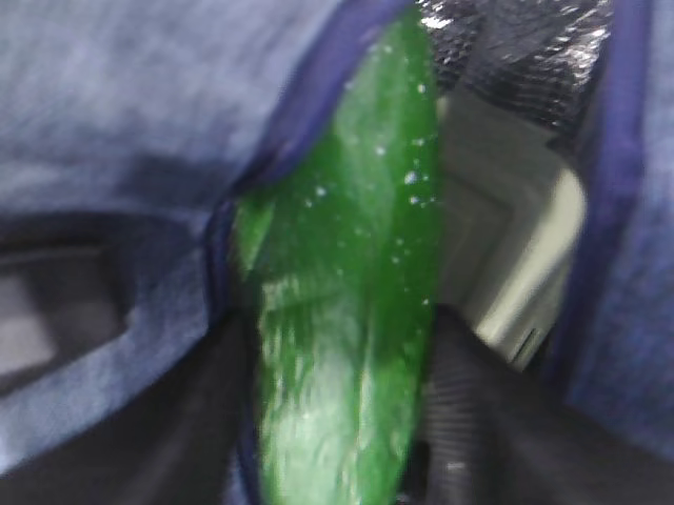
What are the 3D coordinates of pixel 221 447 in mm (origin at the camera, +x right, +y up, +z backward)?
(-20, -36, -87)

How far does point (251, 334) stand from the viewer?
0.107m

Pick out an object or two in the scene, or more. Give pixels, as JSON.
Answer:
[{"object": "pale lunch box", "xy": [516, 264]}, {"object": "cucumber", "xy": [348, 264]}]

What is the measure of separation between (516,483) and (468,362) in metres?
0.031

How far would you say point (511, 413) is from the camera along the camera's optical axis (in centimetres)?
7.5

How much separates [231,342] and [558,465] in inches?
2.32

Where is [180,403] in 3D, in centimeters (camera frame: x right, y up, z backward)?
(-2.4, -2.6, -7.9)

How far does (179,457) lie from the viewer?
2.59 inches

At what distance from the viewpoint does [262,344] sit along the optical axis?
101mm

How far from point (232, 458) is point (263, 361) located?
0.018 meters

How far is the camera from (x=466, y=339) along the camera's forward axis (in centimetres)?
9.9

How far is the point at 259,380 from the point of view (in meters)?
0.101

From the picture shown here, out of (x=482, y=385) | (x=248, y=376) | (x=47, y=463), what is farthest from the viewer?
(x=248, y=376)

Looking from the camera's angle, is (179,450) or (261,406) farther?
(261,406)

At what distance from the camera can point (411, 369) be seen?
10.3 centimetres

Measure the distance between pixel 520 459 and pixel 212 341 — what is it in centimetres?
5.8

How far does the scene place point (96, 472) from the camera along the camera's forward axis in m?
0.061
